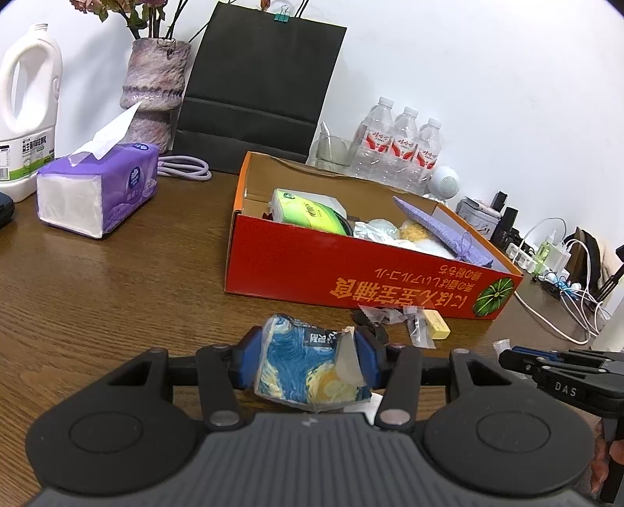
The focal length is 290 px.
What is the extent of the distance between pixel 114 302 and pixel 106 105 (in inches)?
24.49

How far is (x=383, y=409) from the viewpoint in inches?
2.50

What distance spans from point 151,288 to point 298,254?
0.121m

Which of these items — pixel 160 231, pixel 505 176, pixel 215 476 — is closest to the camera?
pixel 215 476

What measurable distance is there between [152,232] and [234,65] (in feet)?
1.154

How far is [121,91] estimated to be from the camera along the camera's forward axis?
1.603ft

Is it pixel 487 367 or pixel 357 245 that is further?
pixel 357 245

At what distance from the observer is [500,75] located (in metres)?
0.529

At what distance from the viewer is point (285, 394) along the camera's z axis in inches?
4.89

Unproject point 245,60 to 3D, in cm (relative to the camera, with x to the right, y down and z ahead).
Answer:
(-11.8, -35.7, 42.0)

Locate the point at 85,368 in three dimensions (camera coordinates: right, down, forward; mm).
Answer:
(-138, 65, 129)

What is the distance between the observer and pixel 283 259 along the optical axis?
0.717ft

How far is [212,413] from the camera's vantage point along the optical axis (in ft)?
0.198

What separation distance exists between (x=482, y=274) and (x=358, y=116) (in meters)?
0.480

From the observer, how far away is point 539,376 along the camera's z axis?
0.512ft

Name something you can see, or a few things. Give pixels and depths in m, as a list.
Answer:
- red cardboard box [351, 273]: 0.235 m
- purple tissue box [98, 191]: 0.207 m

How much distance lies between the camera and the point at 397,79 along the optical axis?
1.797 ft

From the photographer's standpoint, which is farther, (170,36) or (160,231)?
(170,36)
